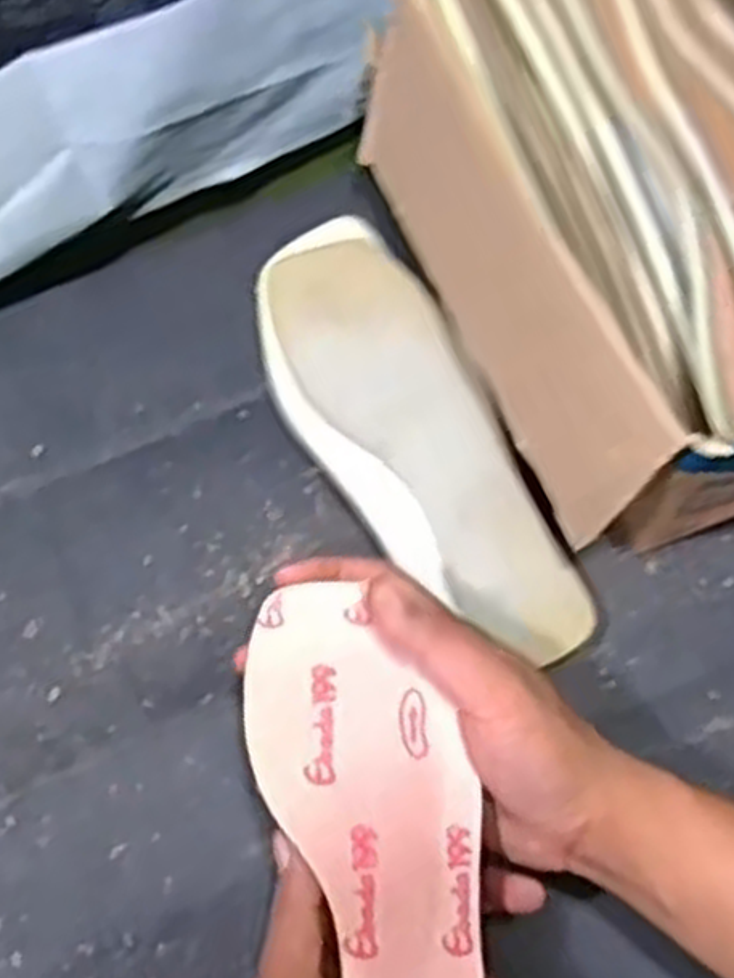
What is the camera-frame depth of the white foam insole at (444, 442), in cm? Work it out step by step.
Edges: (305, 232), (541, 667)
Actual size across the view ≈ 24.6 cm
Size in pixels = sqrt((541 - 305)^2 + (667 - 232)^2) = 495 px
Focal length ≈ 1220 px
Distance = focal length * actual size / size in pixels = 1220 * 24.6 / 495 = 60.6 cm
